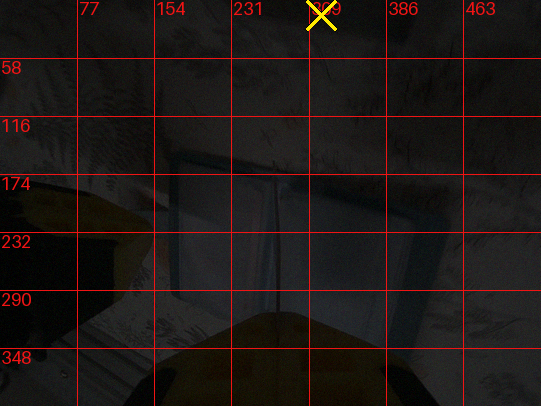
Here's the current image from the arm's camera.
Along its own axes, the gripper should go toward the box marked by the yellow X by 22mm right and 86mm up.
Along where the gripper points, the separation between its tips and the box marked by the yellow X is 101mm.
